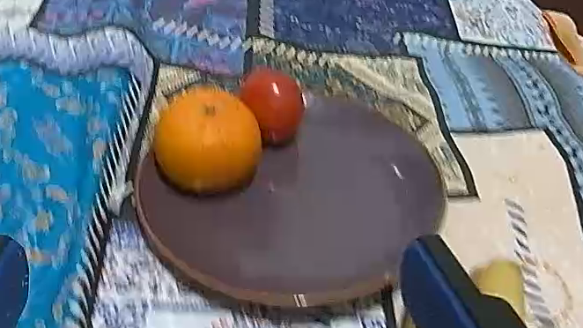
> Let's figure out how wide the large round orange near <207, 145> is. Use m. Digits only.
0.066
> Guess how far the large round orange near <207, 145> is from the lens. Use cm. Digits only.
32.1
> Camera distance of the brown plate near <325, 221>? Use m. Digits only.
0.324
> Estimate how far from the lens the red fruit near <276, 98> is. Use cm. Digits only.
36.8
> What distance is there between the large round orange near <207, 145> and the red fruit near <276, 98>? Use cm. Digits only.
7.2
